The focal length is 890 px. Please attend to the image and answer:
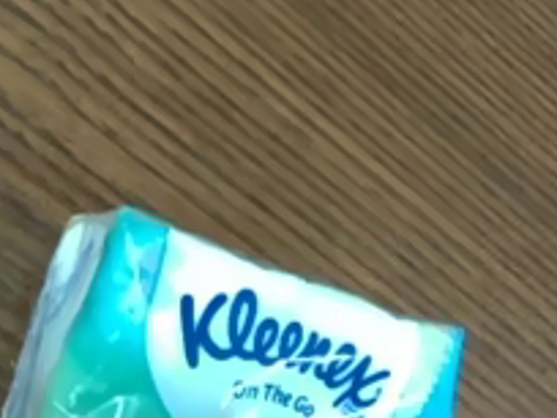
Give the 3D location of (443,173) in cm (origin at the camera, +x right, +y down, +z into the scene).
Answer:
(2.7, -0.6, 16.0)

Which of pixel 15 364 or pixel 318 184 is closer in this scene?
pixel 15 364

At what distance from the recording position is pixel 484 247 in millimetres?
162

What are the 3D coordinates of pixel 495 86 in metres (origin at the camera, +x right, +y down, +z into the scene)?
(0.038, -0.022, 0.168)

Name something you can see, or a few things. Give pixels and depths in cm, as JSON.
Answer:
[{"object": "tissue pack", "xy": [247, 381], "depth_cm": 9.9}]

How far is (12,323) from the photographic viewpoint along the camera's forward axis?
119mm

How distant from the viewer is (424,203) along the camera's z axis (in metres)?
0.157

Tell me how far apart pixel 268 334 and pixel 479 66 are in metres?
0.085

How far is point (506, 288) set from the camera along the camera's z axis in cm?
16.4

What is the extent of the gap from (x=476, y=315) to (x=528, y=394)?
17mm

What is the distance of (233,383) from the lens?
98 millimetres

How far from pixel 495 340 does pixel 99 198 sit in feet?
0.247

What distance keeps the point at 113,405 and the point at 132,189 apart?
4.3 cm

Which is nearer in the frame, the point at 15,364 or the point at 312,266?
the point at 15,364

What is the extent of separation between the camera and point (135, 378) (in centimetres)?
9.6

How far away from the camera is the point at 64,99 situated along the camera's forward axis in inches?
4.96

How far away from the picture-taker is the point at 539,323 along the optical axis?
167 mm

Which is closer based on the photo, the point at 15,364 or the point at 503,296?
the point at 15,364
